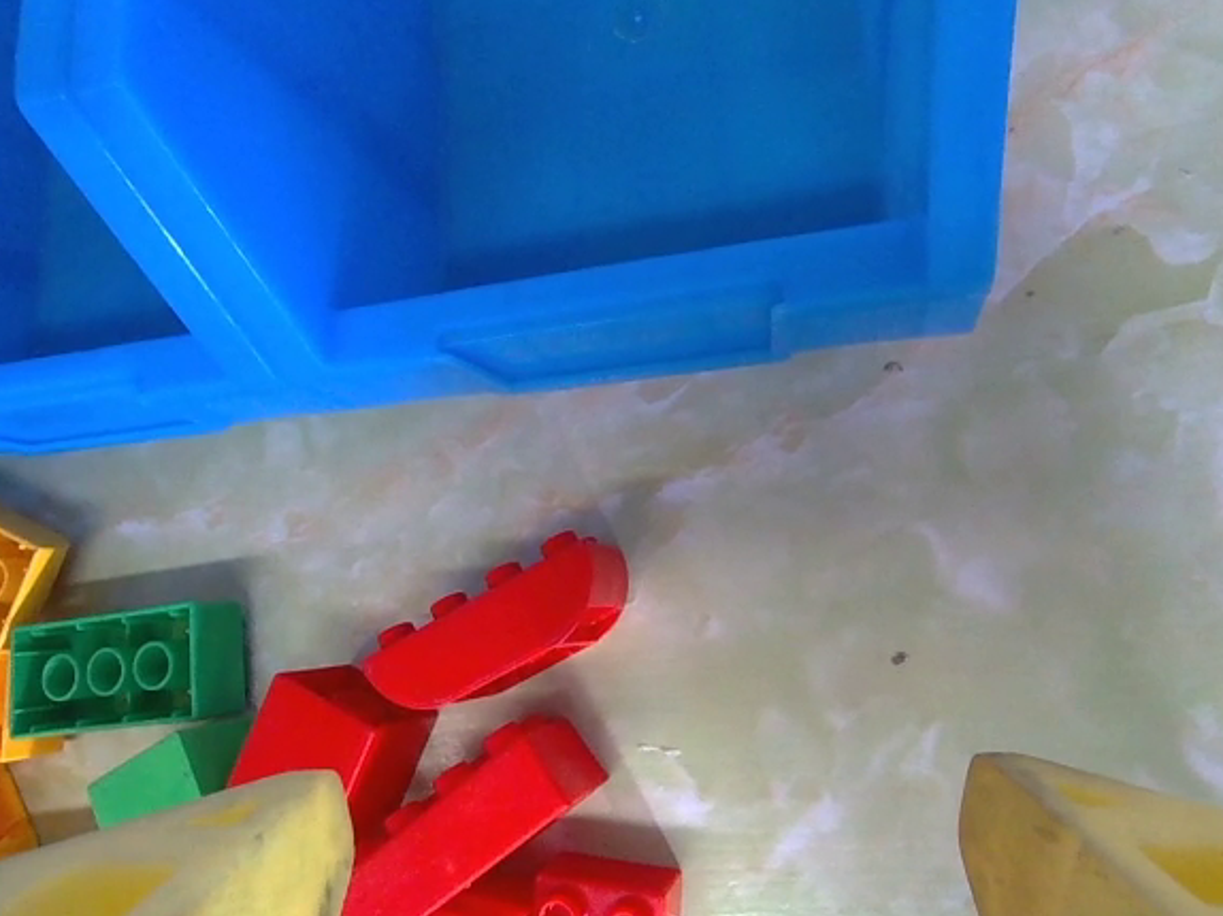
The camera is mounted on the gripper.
<question>Is the breadth of the green lego seen at [167, 663] smaller than 5 centimetres? Answer in JSON.</question>
<answer>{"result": true}</answer>
<question>Compute the norm of the vector from the green lego seen at [167, 663] to the small green brick seen at [190, 763]. Give it in centimetres. A rough figure will do. Answer in JSON.</question>
<answer>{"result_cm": 4}</answer>
<question>What's the distance from my viewpoint to the small green brick seen at [190, 763] in centimetres? A rough figure will do. Answer in JSON.</question>
<answer>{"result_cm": 21}</answer>
<question>Estimate the physical length of the green lego seen at [167, 663] from the picture. Give it in centimetres. A rough figure will do. Answer in JSON.</question>
<answer>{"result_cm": 7}</answer>
<question>Work out how far the red lego seen at [322, 716] is from the camera's viewpoint. Give it in centimetres. A rough figure will do. Answer in JSON.</question>
<answer>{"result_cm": 20}</answer>
